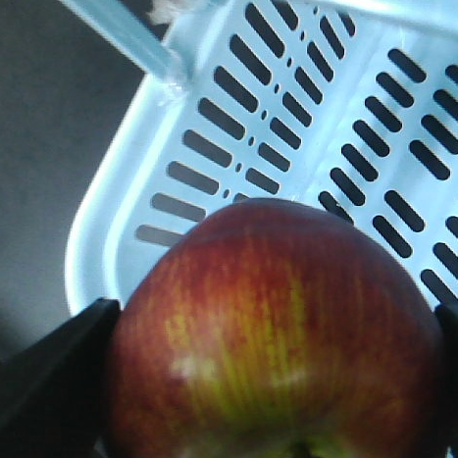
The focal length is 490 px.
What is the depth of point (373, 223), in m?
0.321
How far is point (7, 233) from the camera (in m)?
0.428
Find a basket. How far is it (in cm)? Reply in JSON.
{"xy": [433, 126], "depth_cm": 29.6}
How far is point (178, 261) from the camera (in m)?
0.093
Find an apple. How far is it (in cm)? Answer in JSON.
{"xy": [277, 341], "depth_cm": 8.1}
